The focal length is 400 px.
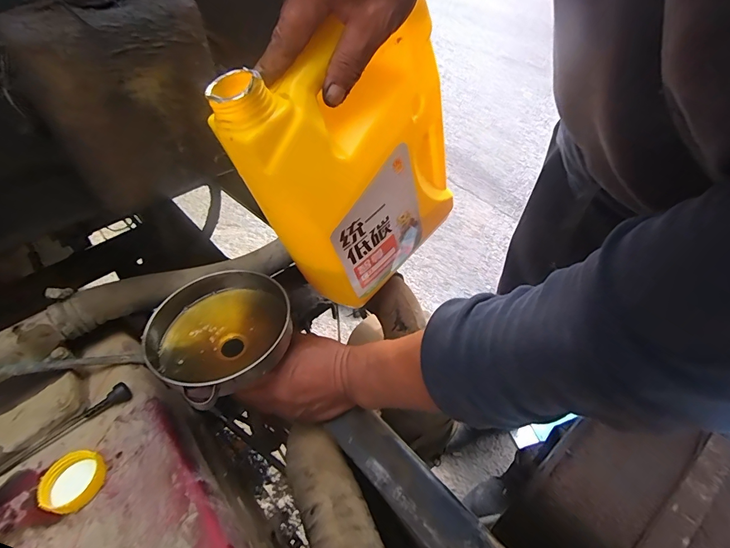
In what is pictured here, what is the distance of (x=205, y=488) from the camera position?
1.107 ft

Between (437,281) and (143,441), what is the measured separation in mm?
1299

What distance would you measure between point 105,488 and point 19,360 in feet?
0.53

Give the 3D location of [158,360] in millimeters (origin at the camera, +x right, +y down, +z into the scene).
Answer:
(-202, 85, 385)

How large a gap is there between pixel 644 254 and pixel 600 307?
34 millimetres

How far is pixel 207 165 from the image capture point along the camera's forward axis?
0.43m

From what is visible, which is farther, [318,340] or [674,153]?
[318,340]

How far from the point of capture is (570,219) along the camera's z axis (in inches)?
15.80

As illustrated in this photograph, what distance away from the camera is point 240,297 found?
0.44 meters

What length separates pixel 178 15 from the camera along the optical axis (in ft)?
1.14

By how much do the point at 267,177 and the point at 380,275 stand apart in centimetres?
19.2

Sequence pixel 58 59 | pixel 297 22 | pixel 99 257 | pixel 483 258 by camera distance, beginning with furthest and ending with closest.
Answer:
pixel 483 258
pixel 99 257
pixel 58 59
pixel 297 22

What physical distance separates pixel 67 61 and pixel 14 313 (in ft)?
2.12

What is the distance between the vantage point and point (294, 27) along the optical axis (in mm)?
282

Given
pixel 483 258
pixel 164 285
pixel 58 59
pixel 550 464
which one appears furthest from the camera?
pixel 483 258

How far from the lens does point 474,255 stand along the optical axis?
62.46 inches

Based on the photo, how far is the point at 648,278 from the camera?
192 mm

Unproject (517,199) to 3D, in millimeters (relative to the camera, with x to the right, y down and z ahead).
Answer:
(683, -332, 1763)

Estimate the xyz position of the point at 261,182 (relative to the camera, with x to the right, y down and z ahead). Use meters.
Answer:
(-0.082, -0.073, 0.315)

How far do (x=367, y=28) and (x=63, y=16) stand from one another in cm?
23.7

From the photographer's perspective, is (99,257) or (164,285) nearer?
(164,285)

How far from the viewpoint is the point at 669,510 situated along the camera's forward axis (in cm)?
36.2

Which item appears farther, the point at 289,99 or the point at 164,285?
the point at 164,285
